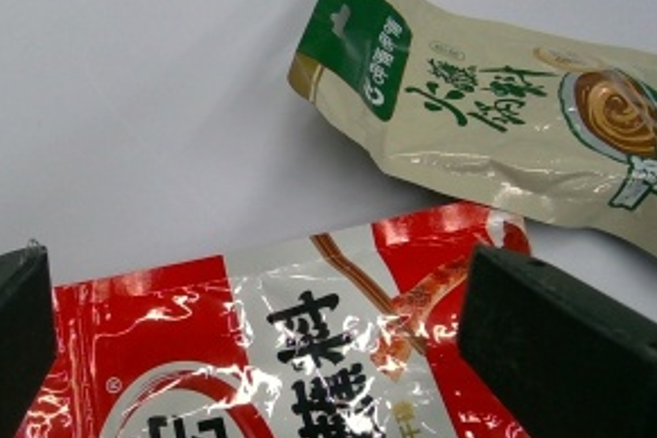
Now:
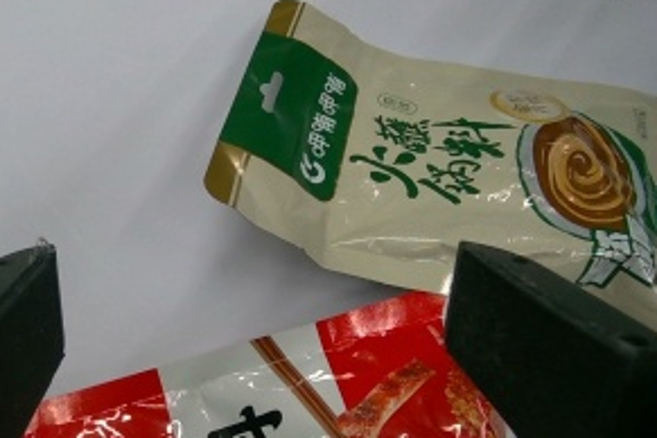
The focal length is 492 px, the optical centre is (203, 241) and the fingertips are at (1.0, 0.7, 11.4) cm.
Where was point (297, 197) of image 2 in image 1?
[362, 111]
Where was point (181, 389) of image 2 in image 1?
[243, 276]
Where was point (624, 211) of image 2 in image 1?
[655, 144]
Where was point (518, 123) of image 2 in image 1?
[559, 71]
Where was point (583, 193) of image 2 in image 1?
[619, 127]
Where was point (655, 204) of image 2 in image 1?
out of view
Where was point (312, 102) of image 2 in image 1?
[373, 38]
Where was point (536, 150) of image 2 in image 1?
[577, 91]
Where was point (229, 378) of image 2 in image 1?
[288, 268]
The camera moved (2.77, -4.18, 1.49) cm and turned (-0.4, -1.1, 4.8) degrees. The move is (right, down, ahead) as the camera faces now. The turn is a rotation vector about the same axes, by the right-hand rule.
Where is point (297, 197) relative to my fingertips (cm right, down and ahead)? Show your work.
Same point in image 1: (362, 111)
Lens distortion: small
Without the rotation = (362, 111) rotated by (0.4, 1.1, -4.8) degrees = (361, 93)
Shift in y = 93 - 197 = -104 px
Pixels from centre = 93 - 241 = -148 px
Depth = (focal length * move down - pixels from centre * move ahead) / shift = (492 * (-4.18) - (-148) * 1.49) / (-104) = (-2056.56 - (-220.52)) / (-104) = -1836.04 / (-104) = 17.7 cm
Right of the camera = (x - centre x) * depth / focal length = (297 - 203) * 17.7 / 492 = 3.4 cm
Down from the camera = (y - centre y) * depth / focal length = (197 - 241) * 17.7 / 492 = -1.6 cm
Offset = (right, down, depth) - fingertips = (3.4, -1.6, 17.7) - (1.0, 0.7, 11.4) = (2.4, -2.3, 6.3) cm
If I closed now, would that point be between the fingertips? no
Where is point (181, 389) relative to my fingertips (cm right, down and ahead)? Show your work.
Same point in image 1: (243, 276)
Lens distortion: small
Without the rotation = (243, 276) rotated by (0.4, 1.1, -4.8) degrees = (255, 269)
Shift in y = 269 - 389 = -120 px
Pixels from centre = 269 - 241 = 28 px
Depth = (focal length * move down - pixels from centre * move ahead) / shift = (492 * (-4.18) - 28 * 1.49) / (-120) = (-2056.56 - 41.72) / (-120) = -2098.28 / (-120) = 17.5 cm
Right of the camera = (x - centre x) * depth / focal length = (181 - 203) * 17.5 / 492 = -0.8 cm
Down from the camera = (y - centre y) * depth / focal length = (389 - 241) * 17.5 / 492 = 5.3 cm
Offset = (right, down, depth) - fingertips = (-0.8, 5.3, 17.5) - (1.0, 0.7, 11.4) = (-1.8, 4.6, 6.1) cm
If I closed now, would that point be between the fingertips? no
